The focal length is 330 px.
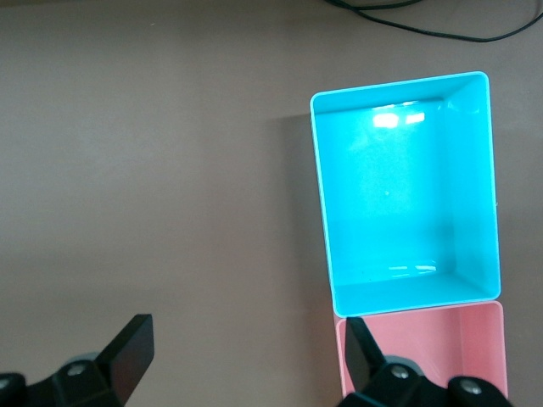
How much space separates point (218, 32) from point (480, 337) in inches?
25.51

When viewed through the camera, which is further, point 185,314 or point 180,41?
point 185,314

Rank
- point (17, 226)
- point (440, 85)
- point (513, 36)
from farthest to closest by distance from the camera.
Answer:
point (17, 226) > point (513, 36) > point (440, 85)

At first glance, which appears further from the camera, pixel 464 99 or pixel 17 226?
pixel 17 226

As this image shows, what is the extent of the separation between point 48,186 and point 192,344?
37.2cm

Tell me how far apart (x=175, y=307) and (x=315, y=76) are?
46.0 centimetres

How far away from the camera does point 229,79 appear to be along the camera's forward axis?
21.13 inches

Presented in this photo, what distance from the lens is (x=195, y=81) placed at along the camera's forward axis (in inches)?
21.19

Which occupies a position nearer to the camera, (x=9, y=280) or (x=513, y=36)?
(x=513, y=36)

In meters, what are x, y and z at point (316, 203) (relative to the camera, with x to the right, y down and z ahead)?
(0.071, -0.003, 0.554)

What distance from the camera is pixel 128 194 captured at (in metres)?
0.559

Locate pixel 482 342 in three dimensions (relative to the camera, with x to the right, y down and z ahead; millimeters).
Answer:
(333, 219, 519)

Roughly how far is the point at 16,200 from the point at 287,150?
0.475 meters

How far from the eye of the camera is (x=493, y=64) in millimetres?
526

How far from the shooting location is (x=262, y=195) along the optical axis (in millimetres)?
554

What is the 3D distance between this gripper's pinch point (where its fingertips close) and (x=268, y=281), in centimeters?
41.2

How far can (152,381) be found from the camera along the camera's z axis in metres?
0.591

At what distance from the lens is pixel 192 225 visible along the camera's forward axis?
562 millimetres

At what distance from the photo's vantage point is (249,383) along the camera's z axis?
1.929 ft

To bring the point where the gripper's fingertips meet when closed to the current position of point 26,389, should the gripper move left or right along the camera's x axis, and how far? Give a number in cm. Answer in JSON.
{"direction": "left", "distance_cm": 6.8}

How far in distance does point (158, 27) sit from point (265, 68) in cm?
18.7

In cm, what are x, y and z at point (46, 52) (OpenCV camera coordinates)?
(-37.7, -25.2, 53.9)

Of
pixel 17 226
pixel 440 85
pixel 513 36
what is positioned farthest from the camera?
pixel 17 226

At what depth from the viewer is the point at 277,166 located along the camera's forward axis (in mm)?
549

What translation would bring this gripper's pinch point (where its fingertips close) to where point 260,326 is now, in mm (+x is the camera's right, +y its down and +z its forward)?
(-12, 154, 413)

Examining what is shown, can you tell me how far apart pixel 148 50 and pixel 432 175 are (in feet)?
1.685

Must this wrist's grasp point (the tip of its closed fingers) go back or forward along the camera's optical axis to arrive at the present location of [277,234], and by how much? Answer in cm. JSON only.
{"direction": "forward", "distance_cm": 39.6}
